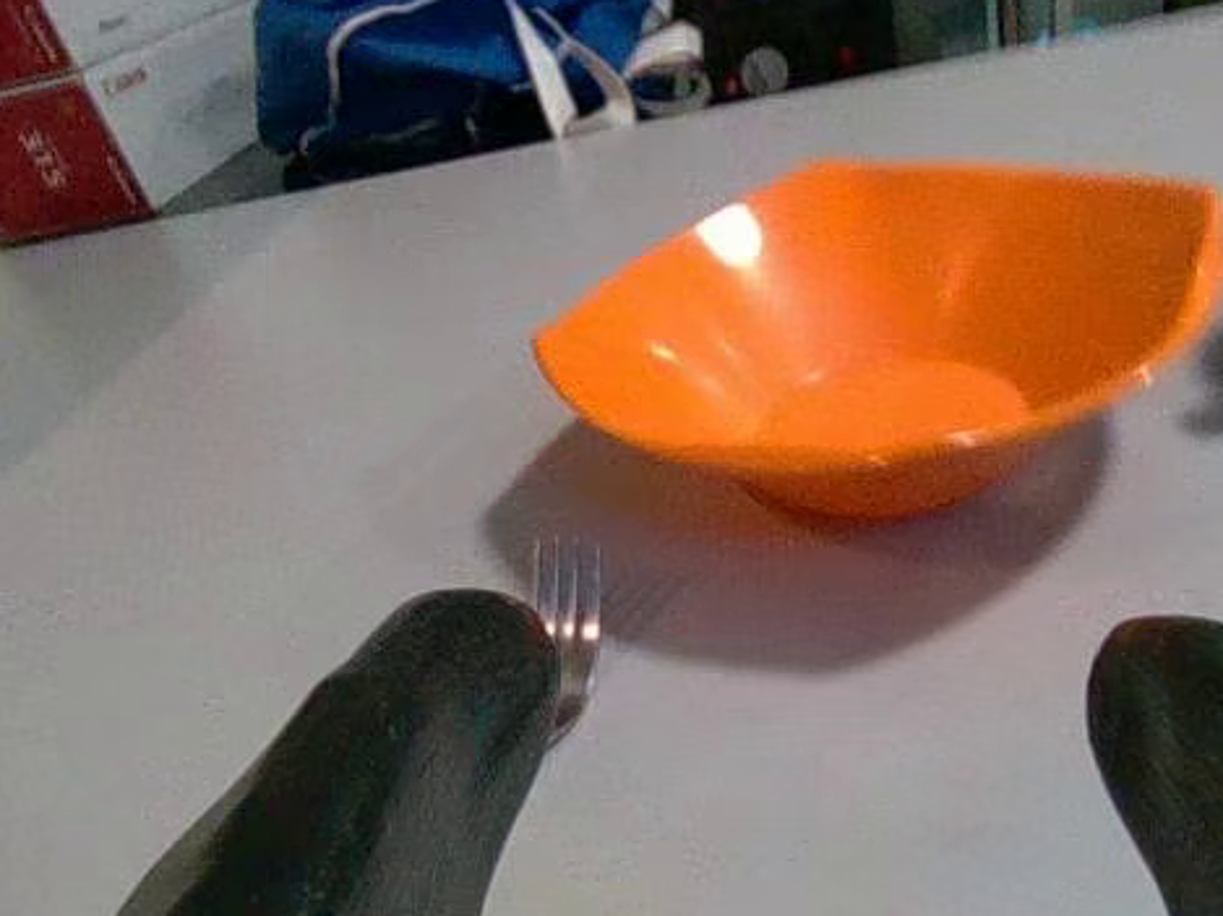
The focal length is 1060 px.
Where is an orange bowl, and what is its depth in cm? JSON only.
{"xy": [898, 324], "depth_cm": 38.0}
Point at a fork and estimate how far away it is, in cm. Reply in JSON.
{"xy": [569, 606], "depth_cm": 29.7}
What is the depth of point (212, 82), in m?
0.917
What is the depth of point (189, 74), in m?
0.891
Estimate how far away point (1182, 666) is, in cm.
8.7
